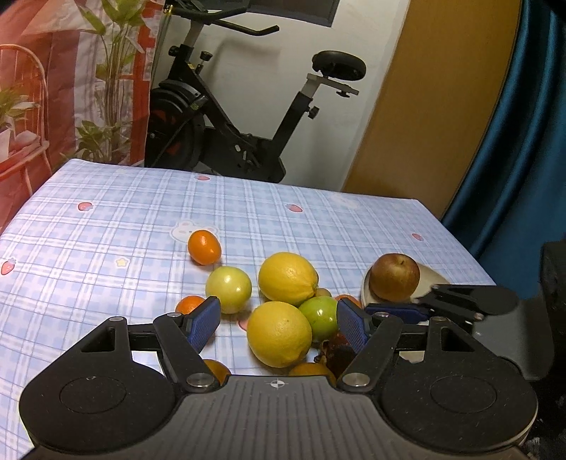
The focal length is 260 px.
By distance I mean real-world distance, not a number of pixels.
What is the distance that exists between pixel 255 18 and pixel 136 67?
62.9 centimetres

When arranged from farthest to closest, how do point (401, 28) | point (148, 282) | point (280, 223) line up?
point (401, 28)
point (280, 223)
point (148, 282)

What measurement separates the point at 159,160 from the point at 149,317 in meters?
1.150

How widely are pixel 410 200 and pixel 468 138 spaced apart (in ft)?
0.826

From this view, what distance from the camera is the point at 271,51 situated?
1054mm

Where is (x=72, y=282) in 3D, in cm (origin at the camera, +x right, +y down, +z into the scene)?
(-22.7, 4.9, 22.6)

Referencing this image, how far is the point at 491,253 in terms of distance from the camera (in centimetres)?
52.1

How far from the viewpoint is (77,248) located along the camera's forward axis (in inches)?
10.31

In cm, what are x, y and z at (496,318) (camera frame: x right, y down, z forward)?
(16.3, 6.0, 14.2)

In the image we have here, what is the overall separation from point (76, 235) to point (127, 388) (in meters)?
0.325

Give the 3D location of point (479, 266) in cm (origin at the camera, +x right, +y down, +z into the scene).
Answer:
(45.9, 6.6, 48.0)

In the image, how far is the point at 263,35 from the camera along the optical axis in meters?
0.963

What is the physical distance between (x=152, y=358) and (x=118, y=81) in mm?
979

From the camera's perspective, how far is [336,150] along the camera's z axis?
126.8 cm

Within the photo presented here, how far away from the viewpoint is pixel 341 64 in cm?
72.4

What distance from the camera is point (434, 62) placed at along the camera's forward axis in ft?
1.529

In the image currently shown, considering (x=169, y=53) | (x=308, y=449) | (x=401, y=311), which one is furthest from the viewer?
(x=169, y=53)

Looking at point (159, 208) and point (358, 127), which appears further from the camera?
point (358, 127)

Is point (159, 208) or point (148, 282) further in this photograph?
point (159, 208)

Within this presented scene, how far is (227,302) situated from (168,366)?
0.566 ft

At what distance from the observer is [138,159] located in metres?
1.046

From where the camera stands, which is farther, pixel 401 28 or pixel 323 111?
pixel 323 111

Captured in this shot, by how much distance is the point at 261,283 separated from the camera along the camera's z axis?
266 mm
